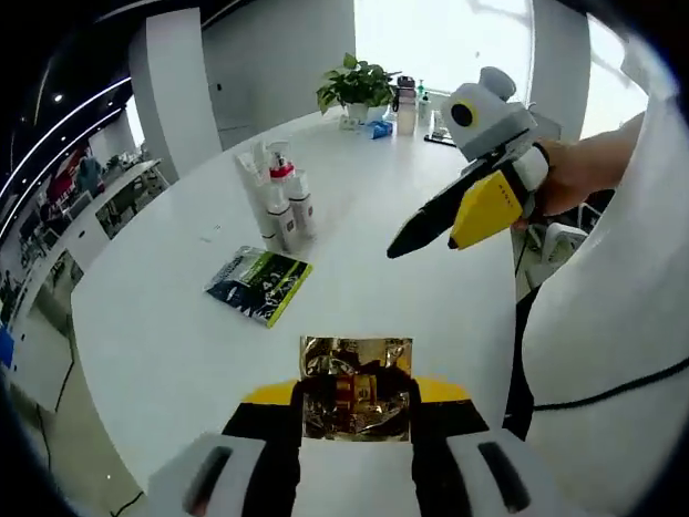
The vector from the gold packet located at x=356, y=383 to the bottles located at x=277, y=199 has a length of 279 millimetres.
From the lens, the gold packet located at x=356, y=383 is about 96 millimetres away.
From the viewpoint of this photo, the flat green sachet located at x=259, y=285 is 329 millimetres away.
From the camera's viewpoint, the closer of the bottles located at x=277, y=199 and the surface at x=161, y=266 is the bottles located at x=277, y=199.
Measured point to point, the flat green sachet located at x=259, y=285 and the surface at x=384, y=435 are 287 millimetres apart.
